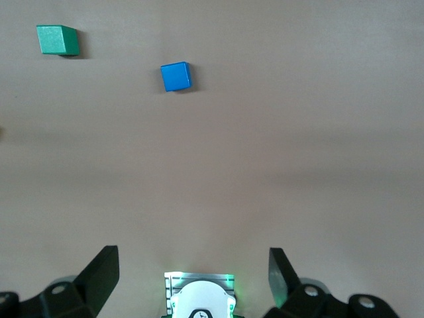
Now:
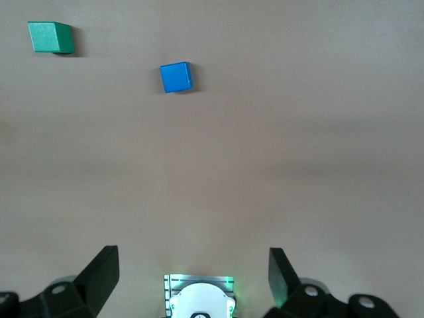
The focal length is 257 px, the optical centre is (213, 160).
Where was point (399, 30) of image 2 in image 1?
[388, 30]
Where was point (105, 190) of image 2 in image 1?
[108, 188]
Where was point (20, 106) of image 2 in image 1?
[27, 106]
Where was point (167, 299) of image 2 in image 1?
[168, 297]
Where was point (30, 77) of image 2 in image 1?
[37, 79]
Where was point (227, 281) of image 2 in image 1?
[228, 279]
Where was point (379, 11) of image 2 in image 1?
[369, 13]
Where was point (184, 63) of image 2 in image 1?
[183, 63]
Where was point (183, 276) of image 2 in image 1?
[184, 274]
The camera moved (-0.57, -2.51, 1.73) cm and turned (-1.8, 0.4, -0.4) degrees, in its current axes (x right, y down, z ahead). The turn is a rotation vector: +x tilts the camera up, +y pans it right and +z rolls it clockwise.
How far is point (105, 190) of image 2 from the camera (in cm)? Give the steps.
Match in image 1: (108, 188)
Lens distortion: small
With the camera's turn undone = (108, 188) rotated by (1.8, -0.4, 0.4) degrees = (106, 179)
Shift in y = 179 - 190 = -11 px
Pixels from centre = 179 - 160 = 19 px
Depth = (focal length * move down - pixels from centre * move ahead) / shift = (257 * (-2.51) - 19 * 1.73) / (-11) = (-645.07 - 32.87) / (-11) = -677.94 / (-11) = 61.6 cm
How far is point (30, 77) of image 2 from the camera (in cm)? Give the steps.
Match in image 1: (37, 79)
Lens distortion: small
With the camera's turn undone = (37, 79) rotated by (1.8, -0.4, 0.4) degrees = (33, 68)
Shift in y = 68 - 77 = -9 px, too small to triangulate
Depth by eye ~ 52.7 cm
